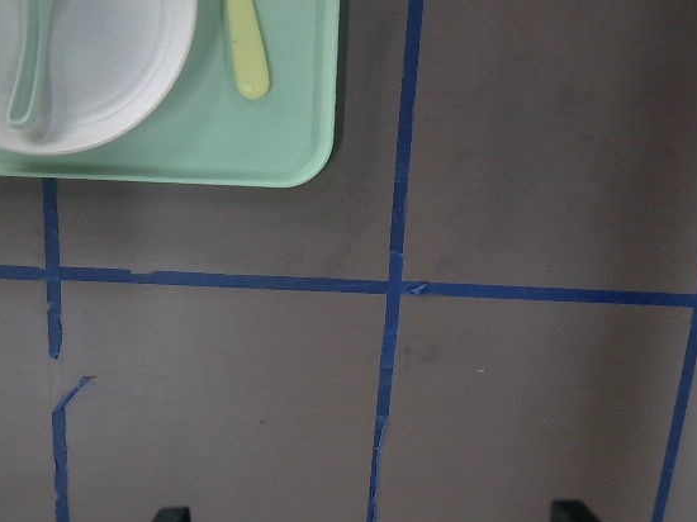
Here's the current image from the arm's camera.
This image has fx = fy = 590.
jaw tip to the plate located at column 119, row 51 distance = 34.7 centimeters
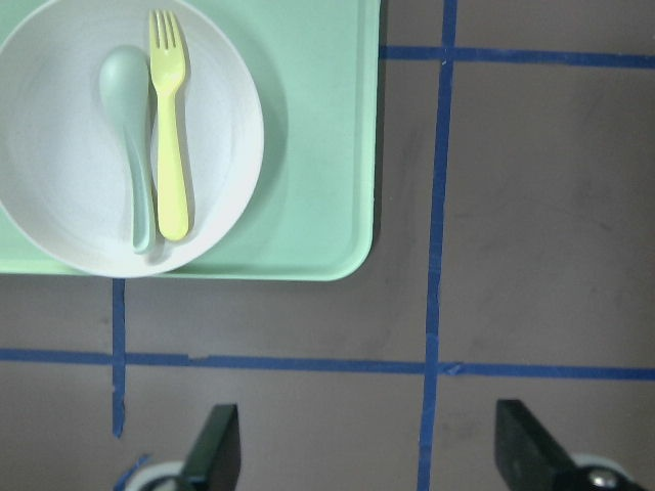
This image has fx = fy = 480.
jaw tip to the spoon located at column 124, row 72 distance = 29.5 centimeters
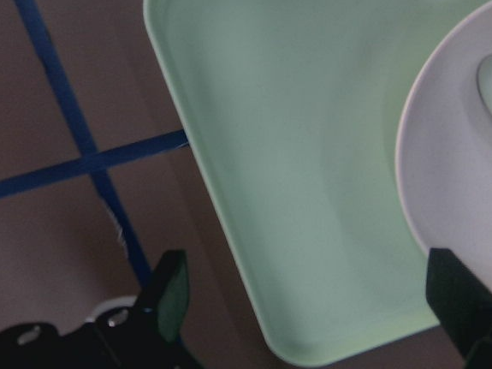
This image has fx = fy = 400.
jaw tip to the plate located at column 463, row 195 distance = 14.1 centimeters
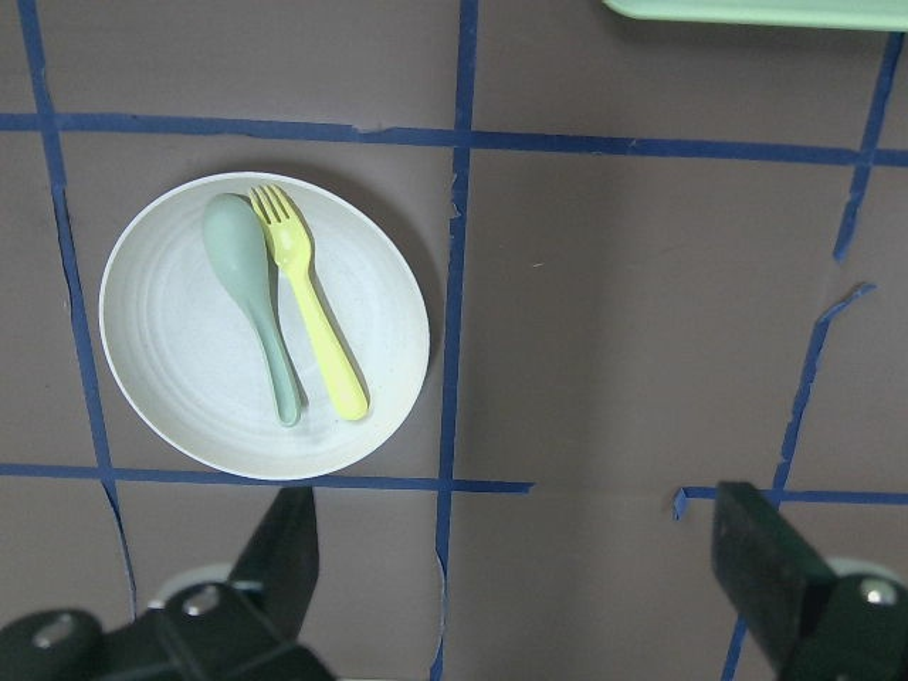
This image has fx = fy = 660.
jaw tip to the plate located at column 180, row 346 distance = 33.6 centimeters
